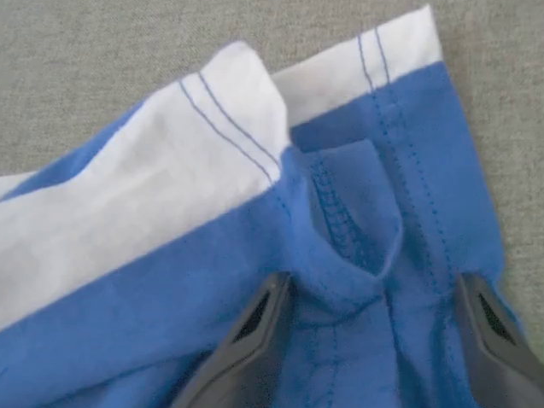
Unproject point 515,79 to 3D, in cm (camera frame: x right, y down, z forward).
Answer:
(6.3, -3.3, 10.2)

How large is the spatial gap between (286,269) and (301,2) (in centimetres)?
9.1

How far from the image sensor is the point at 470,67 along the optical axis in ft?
0.357

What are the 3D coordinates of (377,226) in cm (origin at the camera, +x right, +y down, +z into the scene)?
(2.5, 0.5, 9.8)

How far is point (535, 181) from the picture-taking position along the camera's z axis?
0.091 m

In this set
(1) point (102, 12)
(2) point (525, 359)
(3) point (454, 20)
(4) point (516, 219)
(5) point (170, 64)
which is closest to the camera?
(2) point (525, 359)

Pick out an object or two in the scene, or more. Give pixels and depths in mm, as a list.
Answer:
- leg hem [352, 267]: 91 mm

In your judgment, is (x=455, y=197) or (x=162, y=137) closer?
(x=455, y=197)

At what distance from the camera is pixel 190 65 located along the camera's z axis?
154 millimetres

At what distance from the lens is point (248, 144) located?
0.358 ft

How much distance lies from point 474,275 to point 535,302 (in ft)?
0.049

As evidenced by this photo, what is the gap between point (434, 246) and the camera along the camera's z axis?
9.4 centimetres

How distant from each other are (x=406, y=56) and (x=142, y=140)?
71 millimetres

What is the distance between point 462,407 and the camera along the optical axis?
3.13 inches

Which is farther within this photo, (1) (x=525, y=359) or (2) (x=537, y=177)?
(2) (x=537, y=177)

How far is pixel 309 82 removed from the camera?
11.5 cm

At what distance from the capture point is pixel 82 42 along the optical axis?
18.5 cm

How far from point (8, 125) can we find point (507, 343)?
187 mm
